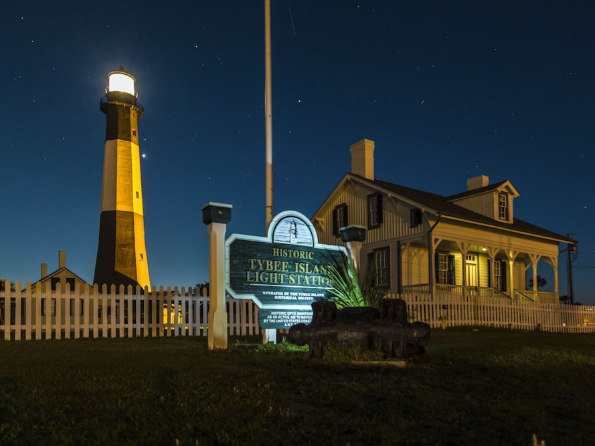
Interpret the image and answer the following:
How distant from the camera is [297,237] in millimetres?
11603

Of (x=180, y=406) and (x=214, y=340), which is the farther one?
(x=214, y=340)

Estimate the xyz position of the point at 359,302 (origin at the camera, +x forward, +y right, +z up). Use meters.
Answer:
(9.92, 1.14, -1.46)

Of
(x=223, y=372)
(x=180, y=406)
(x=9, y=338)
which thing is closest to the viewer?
(x=180, y=406)

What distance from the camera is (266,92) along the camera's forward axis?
43.9 feet

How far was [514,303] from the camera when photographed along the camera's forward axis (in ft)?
77.7

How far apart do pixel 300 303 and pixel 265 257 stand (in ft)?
4.15

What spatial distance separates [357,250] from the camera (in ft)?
41.5

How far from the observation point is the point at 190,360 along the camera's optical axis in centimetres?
798

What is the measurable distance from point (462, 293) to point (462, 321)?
4.04 metres

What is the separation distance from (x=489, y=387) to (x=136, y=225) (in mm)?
29291

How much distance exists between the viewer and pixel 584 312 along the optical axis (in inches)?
1057

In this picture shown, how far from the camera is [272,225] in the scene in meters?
11.2

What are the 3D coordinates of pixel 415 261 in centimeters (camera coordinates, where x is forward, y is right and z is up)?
(2743, 603, -194)

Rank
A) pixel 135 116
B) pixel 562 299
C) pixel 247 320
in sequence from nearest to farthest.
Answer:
pixel 247 320, pixel 135 116, pixel 562 299

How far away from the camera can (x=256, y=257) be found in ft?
35.7

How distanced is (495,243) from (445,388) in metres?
23.2

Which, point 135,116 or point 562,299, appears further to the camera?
point 562,299

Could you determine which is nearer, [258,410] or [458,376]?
[258,410]

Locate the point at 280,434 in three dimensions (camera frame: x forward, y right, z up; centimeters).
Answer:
(430, -13, -168)

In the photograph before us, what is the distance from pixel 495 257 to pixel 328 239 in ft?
30.9

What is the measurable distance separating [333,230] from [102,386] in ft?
82.6

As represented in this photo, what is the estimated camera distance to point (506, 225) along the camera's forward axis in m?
28.1
